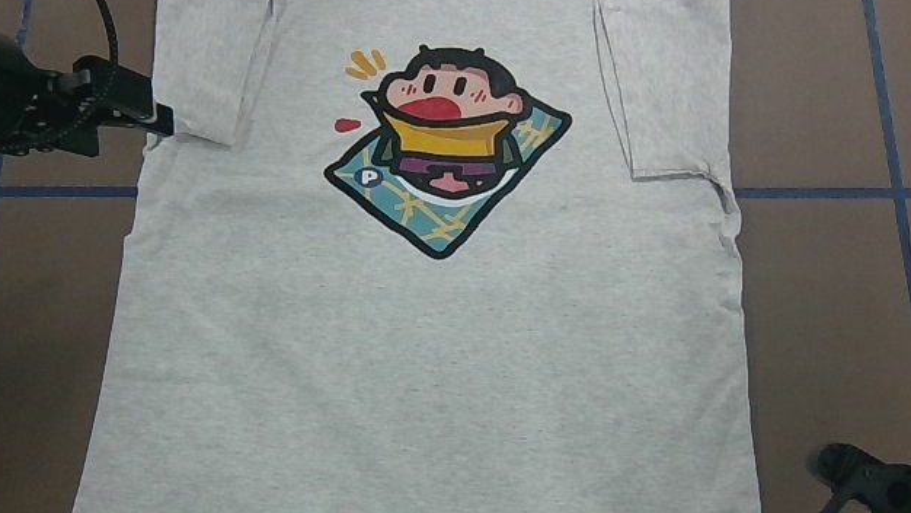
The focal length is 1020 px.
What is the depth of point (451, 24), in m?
0.965
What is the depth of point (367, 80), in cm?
93.5
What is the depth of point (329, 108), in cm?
92.8
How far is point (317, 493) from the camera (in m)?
0.804
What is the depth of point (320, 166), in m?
0.903
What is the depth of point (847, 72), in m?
0.946
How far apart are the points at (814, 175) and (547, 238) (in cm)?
24.8
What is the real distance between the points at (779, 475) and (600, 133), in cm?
33.7
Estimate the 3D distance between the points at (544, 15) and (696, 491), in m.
0.468
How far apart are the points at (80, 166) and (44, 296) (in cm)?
12.3
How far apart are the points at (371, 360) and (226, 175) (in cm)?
21.9
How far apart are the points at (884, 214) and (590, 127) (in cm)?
27.1
